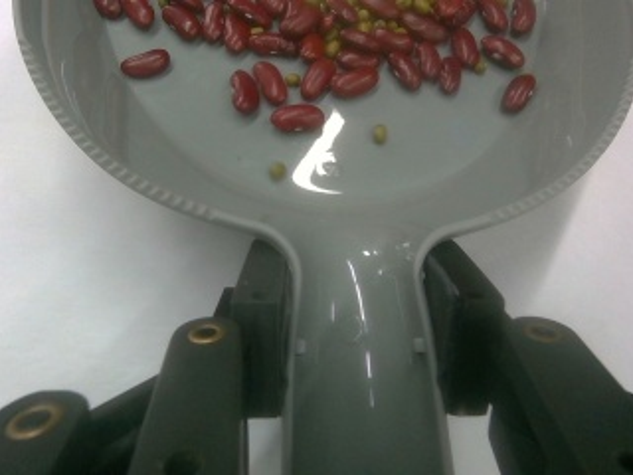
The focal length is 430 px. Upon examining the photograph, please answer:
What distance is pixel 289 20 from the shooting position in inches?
5.95

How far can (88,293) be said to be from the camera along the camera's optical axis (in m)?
0.128

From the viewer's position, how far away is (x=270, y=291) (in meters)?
0.077

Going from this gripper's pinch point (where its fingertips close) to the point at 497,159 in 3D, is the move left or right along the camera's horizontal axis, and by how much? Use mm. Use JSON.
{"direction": "right", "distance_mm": 48}

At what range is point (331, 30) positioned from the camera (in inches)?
6.19

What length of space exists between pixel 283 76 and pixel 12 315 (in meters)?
0.114

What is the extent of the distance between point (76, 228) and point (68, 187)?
1.7 centimetres

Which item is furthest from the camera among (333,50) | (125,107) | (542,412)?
(333,50)

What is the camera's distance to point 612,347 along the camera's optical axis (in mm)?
131

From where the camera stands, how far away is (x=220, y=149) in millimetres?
133

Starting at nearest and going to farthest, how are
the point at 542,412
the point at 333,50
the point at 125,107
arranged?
the point at 542,412 < the point at 125,107 < the point at 333,50

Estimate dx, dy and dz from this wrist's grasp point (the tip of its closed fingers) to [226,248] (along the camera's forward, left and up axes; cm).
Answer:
(2.3, 3.6, 0.4)

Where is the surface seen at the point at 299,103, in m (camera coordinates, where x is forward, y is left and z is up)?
(0.145, 0.006, 0.045)

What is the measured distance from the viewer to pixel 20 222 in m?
0.137

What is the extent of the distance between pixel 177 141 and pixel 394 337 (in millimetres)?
92

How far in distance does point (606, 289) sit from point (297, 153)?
109mm

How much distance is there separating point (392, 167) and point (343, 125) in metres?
0.022

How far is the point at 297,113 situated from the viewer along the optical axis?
0.444 ft

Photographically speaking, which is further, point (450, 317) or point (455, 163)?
point (455, 163)

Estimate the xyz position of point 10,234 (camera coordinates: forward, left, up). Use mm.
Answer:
(135, 98, 1)

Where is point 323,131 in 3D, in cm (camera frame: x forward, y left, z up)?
(13.9, -0.2, 3.4)

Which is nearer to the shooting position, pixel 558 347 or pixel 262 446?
pixel 558 347

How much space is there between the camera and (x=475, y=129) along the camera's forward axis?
145 millimetres

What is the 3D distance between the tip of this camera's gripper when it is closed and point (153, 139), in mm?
69

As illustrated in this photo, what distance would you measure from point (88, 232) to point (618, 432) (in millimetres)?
142

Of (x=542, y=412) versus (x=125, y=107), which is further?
(x=125, y=107)

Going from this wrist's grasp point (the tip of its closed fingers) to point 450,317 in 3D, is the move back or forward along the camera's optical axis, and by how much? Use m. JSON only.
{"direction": "back", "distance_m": 0.038}
